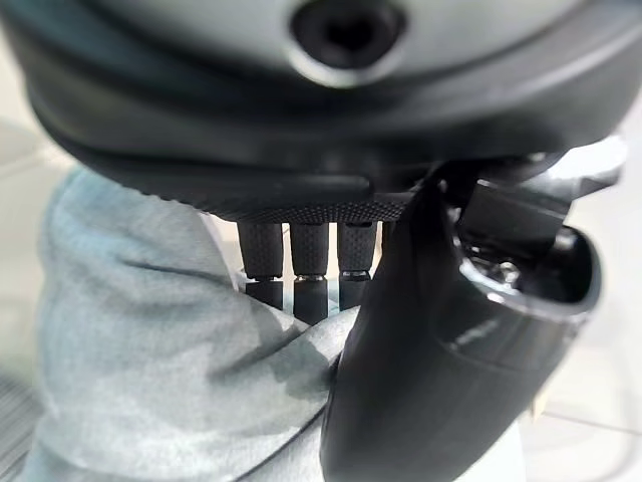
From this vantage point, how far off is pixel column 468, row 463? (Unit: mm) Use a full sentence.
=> The distance from the camera to pixel column 468, row 463 is 77 mm.
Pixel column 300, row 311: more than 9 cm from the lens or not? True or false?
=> true
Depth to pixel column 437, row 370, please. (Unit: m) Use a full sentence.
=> Seen from the camera, pixel column 437, row 370 lies at a depth of 0.063 m.
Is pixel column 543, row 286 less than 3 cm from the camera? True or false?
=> false
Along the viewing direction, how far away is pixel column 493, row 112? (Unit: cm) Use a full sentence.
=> Measured from the camera, pixel column 493, row 112 is 5.0 cm away.
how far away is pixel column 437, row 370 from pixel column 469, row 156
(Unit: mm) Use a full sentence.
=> Pixel column 469, row 156 and pixel column 437, row 370 are 43 mm apart.
